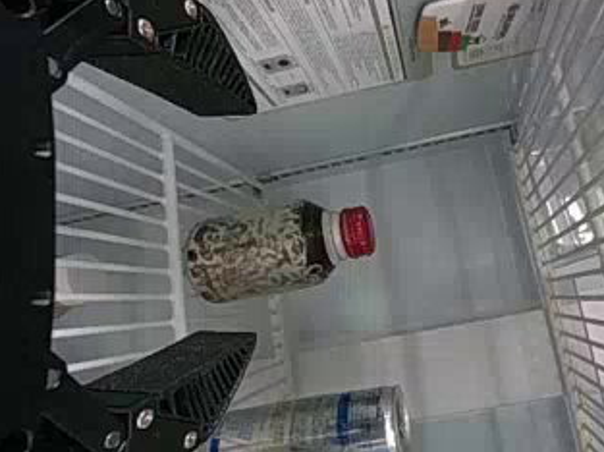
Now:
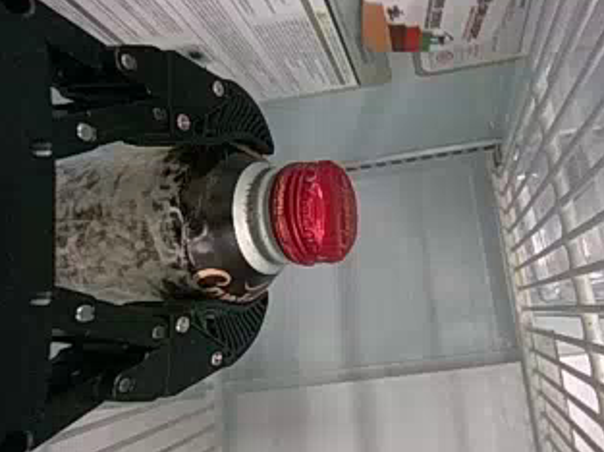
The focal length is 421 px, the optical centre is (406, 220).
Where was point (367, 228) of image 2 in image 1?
[402, 204]
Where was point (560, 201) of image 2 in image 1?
[577, 163]
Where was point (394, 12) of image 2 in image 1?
[444, 22]
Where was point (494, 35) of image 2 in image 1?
[517, 34]
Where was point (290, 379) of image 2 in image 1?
[344, 336]
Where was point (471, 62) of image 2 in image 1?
[498, 56]
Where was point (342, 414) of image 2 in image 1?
[392, 362]
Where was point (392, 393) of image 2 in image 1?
[434, 341]
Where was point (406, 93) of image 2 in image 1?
[442, 84]
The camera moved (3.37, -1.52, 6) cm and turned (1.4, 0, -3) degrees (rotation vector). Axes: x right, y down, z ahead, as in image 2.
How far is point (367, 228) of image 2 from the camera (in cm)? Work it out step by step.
Match in image 1: (402, 204)
Lens distortion: small
Corrected for the turn = (402, 204) rotated by (-1.4, 0, 3) degrees = (403, 214)
Parallax in x = 403 - 367 = 36 px
Pixels from centre = 403 - 406 = -3 px
Depth = (focal length * move right - pixels from centre * move ahead) / parallax = (421 * 3.37 - (-3) * 6) / 36 = (1418.77 - (-18)) / 36 = 1436.77 / 36 = 39.9 cm
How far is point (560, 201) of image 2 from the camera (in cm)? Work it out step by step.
Match in image 1: (577, 163)
Lens distortion: small
Corrected for the turn = (577, 163) rotated by (-1.4, 0, 3) degrees = (579, 182)
Parallax in x = 579 - 560 = 19 px
Pixels from centre = 579 - 406 = 173 px
Depth = (focal length * move right - pixels from centre * move ahead) / parallax = (421 * 3.37 - 173 * 6) / 19 = (1418.77 - 1038) / 19 = 380.77 / 19 = 20.0 cm
